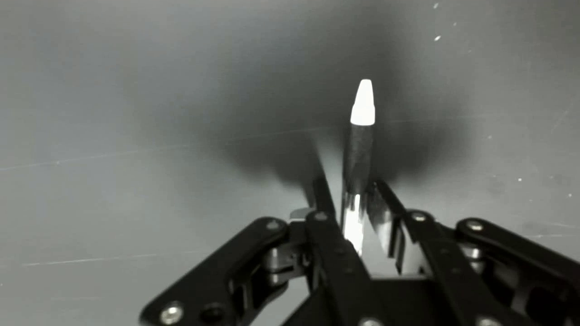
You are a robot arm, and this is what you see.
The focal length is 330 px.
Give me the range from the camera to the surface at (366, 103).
15.5 cm.
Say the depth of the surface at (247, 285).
Somewhere near 10.2 cm.
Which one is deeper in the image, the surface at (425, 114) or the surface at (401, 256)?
The surface at (425, 114) is farther.
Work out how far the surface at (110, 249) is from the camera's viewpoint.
Estimated at 18.5 cm.
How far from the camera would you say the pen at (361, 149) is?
It's about 16.3 cm away.
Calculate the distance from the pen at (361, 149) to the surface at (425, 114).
Straight line: 3.4 cm.
